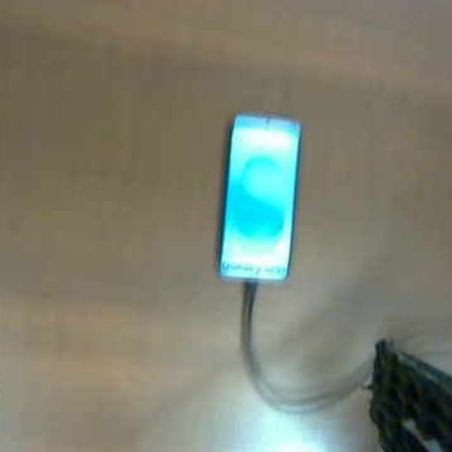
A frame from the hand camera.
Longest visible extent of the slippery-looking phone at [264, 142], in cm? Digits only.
17.2
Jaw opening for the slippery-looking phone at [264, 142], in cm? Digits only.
7.3
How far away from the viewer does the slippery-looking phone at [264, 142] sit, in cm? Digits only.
42.7
